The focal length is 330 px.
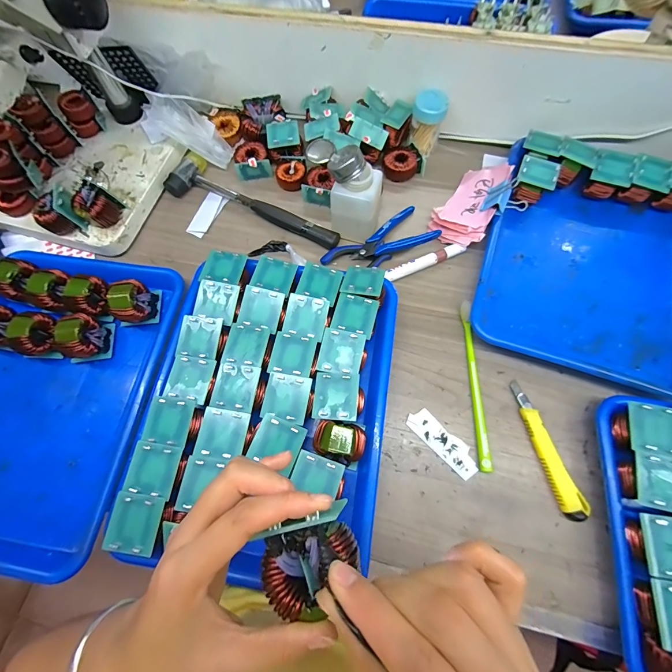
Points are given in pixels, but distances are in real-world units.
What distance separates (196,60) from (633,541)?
741 millimetres

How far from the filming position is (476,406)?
1.199 ft

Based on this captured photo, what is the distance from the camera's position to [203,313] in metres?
0.371

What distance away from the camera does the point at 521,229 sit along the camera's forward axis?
1.486 ft

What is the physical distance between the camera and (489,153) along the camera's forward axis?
502 millimetres

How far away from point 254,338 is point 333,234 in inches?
7.06

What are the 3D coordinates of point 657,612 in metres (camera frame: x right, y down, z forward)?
(0.259, 0.222, 0.267)

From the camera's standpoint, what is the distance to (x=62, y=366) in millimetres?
401

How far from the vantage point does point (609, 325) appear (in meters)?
0.399

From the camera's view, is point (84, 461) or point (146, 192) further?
point (146, 192)

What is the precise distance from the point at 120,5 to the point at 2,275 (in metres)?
0.384

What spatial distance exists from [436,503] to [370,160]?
45.6 cm

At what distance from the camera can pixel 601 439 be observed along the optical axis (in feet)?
1.083

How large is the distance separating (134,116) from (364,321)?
1.638 ft

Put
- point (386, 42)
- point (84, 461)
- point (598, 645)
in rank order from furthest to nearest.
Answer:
point (386, 42), point (84, 461), point (598, 645)

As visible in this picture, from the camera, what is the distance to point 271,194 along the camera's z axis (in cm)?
49.6

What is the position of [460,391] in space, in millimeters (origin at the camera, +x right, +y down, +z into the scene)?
(141, 63, 377)

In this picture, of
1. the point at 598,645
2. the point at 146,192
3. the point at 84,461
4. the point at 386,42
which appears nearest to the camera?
the point at 598,645

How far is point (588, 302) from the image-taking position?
0.412m

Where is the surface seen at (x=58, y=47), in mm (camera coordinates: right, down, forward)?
(-336, -349, 402)

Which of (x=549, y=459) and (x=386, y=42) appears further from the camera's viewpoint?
(x=386, y=42)

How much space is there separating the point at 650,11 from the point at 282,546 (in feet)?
2.500

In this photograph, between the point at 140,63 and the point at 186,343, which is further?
the point at 140,63
